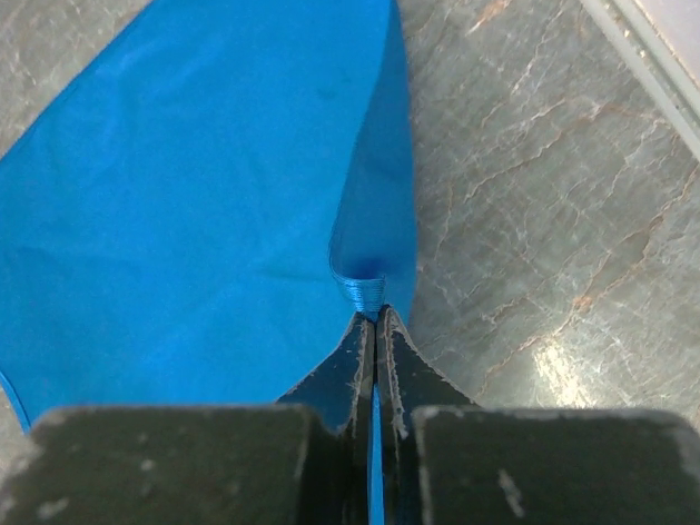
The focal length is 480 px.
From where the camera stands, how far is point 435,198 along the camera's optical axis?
329 mm

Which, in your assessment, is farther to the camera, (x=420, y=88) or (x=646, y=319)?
(x=420, y=88)

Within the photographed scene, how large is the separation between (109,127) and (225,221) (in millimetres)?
147

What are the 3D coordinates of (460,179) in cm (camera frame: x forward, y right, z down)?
(32.5, 7.6, -5.7)

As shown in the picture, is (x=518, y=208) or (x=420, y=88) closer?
(x=518, y=208)

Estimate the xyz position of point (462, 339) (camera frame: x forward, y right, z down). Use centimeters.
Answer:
(31.4, 7.5, 5.1)

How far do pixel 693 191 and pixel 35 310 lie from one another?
0.519 metres

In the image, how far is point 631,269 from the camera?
0.930 feet

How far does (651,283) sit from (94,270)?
425 millimetres

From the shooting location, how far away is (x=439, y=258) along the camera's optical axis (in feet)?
1.064

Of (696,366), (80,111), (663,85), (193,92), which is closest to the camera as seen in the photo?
(696,366)

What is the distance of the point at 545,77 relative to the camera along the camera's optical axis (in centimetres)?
31.1

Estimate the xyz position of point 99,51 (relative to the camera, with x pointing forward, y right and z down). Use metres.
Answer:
(0.443, -0.222, -0.188)

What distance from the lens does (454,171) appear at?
12.85 inches

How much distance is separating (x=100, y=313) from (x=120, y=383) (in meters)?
0.062

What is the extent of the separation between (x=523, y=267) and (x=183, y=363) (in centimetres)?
26.7

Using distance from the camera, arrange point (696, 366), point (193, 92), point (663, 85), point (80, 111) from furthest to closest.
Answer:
point (80, 111) → point (193, 92) → point (663, 85) → point (696, 366)

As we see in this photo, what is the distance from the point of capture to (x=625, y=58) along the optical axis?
0.295 metres

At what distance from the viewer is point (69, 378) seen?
1.381 ft

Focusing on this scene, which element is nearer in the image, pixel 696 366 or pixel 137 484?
pixel 137 484

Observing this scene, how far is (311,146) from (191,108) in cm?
11.4

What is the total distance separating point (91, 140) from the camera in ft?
1.426

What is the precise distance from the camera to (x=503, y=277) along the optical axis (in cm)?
30.9
